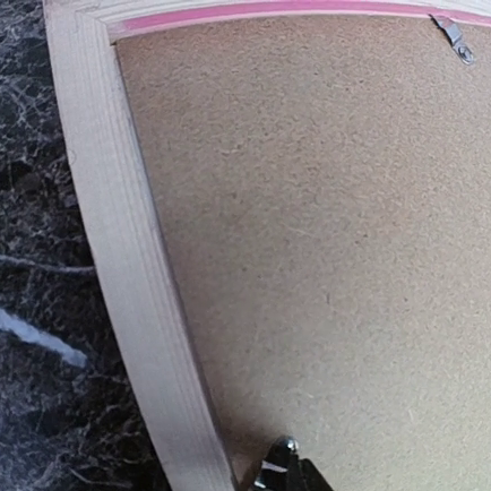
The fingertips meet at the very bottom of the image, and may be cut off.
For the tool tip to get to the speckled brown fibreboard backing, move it four centimetres to the right, six centimetres up and four centimetres forward.
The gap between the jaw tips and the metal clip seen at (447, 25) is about seventeen centimetres.
